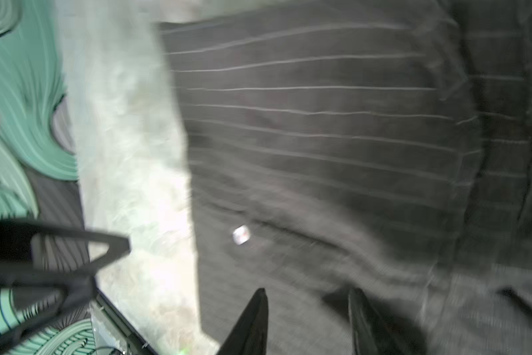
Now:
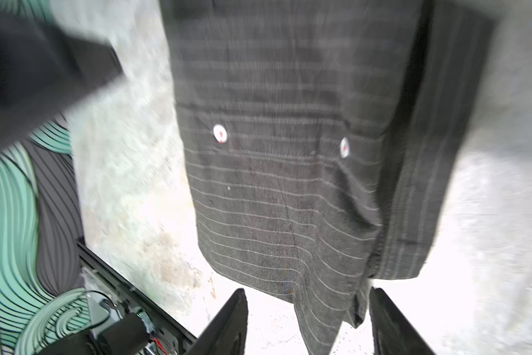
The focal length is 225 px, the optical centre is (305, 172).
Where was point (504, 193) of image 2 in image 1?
out of view
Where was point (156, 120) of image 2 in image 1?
[183, 184]
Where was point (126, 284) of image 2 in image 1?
[137, 336]
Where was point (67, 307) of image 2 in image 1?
[71, 339]
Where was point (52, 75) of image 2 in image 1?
moved
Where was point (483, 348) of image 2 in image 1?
out of view
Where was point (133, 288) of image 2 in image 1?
[145, 344]
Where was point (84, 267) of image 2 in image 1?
[90, 301]
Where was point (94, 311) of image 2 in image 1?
[100, 346]
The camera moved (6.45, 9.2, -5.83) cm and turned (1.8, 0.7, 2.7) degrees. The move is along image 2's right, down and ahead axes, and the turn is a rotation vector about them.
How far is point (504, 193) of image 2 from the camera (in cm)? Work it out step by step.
Same point in image 1: out of view, so can't triangulate
Depth by eye ≈ 14.1 cm
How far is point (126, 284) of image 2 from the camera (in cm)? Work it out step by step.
Same point in image 1: (137, 336)
Lens distortion: small, but non-square pixels can throw off triangulation
Depth by eye ≈ 44.2 cm
